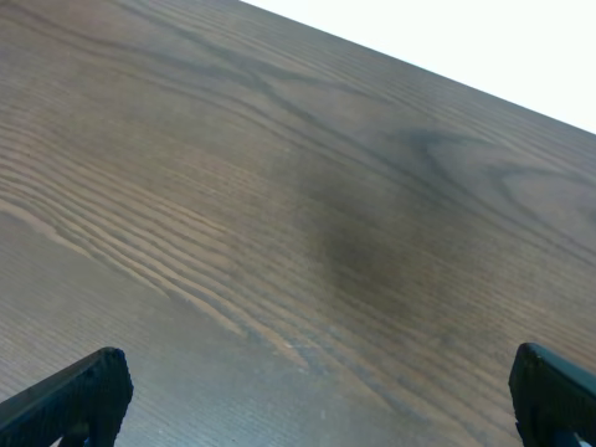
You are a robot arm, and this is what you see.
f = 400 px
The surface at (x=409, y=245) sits 375 mm from the camera.
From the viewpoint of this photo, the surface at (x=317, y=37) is 475 mm away.
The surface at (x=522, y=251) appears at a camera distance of 372 mm.
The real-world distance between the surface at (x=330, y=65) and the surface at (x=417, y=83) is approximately 101 mm.
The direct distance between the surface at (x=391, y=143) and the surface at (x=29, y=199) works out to 363 mm.
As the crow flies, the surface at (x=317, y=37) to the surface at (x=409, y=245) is 272 mm.
